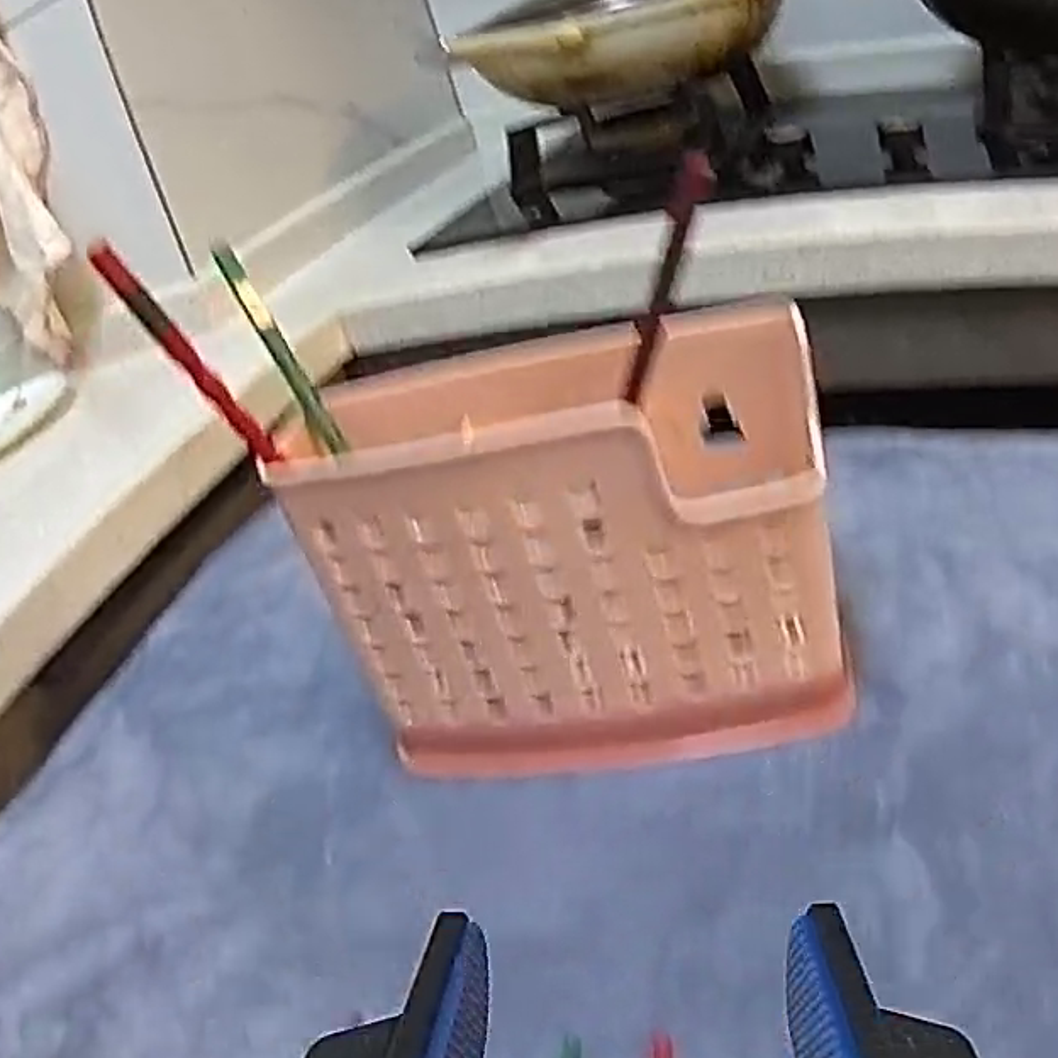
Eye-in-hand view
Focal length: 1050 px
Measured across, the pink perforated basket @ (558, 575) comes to 18.0 centimeters.
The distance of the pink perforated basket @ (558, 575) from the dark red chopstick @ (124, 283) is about 18.1 centimeters.
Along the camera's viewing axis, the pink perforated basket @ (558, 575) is 35.7 centimeters out.
